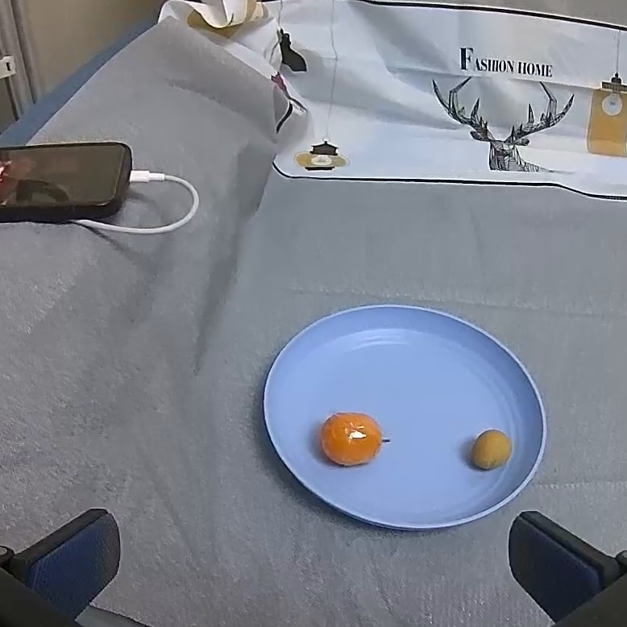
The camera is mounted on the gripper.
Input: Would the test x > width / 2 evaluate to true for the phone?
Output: no
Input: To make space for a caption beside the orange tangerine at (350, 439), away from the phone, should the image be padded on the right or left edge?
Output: right
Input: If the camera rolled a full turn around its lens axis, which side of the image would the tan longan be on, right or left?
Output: right
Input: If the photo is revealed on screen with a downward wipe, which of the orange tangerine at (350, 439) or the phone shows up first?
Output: the phone
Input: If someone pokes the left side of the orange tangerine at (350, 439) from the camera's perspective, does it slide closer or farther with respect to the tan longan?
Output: closer
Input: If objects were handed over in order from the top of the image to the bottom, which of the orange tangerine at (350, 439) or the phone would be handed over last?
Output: the orange tangerine
